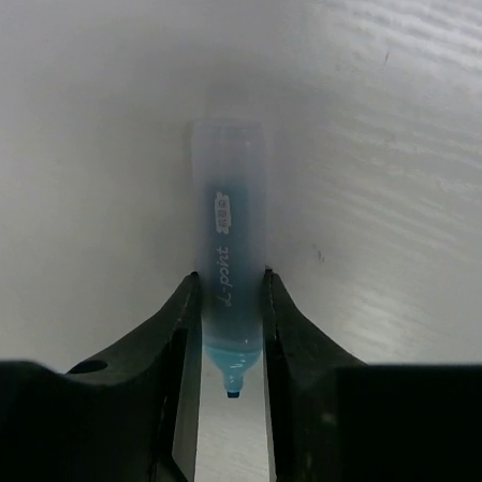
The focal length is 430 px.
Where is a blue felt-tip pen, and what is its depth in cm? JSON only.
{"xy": [228, 146], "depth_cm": 12.6}
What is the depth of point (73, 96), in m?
0.14
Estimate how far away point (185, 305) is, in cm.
11.1
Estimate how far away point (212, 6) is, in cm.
12.4
